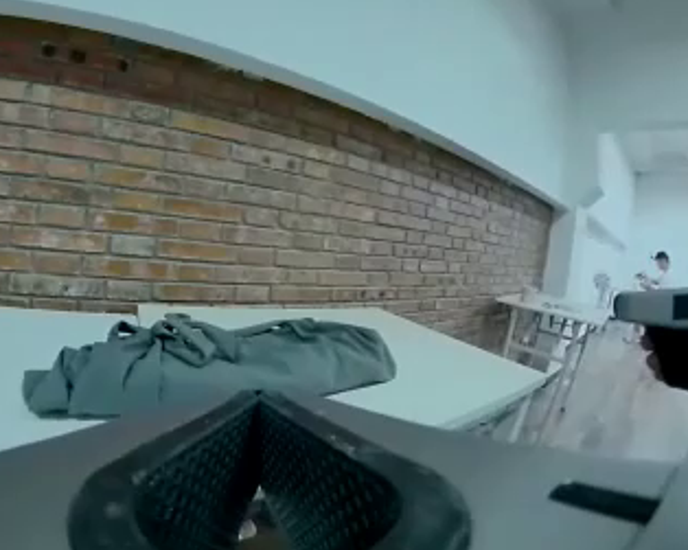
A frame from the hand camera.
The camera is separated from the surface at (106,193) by 65cm.
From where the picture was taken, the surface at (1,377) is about 29cm away.
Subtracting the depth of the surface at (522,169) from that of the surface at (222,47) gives -117cm.
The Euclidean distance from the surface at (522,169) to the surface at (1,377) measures 224cm.
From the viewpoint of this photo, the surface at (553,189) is 222cm away.
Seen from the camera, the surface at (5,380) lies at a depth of 30cm.
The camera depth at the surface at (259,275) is 98cm.
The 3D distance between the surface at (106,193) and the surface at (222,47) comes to 47cm.
